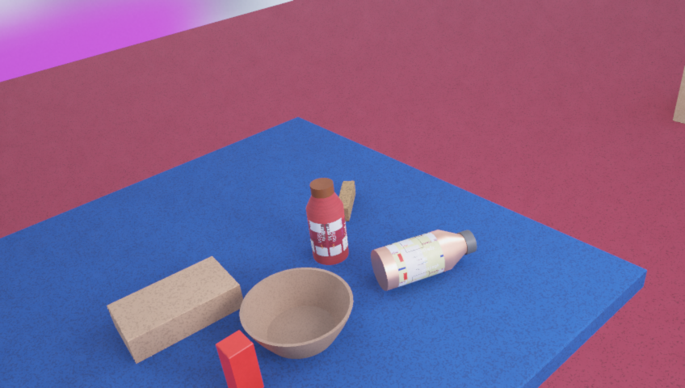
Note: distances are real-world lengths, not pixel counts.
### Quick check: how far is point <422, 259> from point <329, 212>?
130 mm

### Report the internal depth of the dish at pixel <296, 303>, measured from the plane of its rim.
40 mm

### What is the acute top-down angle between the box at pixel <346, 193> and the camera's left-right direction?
82°

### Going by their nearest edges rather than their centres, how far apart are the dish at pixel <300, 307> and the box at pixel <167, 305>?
26 mm

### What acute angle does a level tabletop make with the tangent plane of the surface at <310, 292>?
60°

